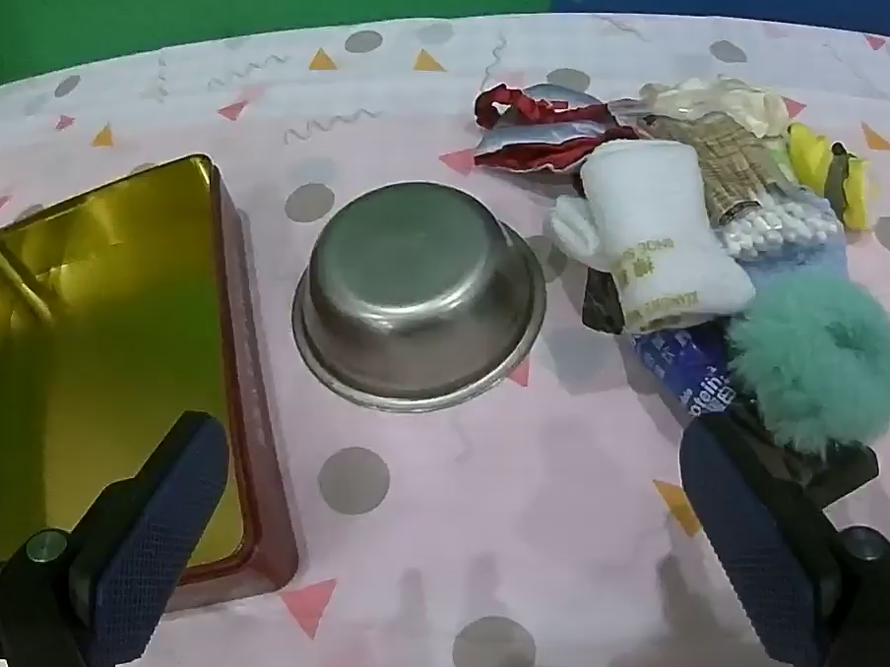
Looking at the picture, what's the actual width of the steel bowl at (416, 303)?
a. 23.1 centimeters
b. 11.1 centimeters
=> b
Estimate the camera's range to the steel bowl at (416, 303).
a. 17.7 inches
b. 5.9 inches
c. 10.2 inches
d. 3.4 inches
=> c
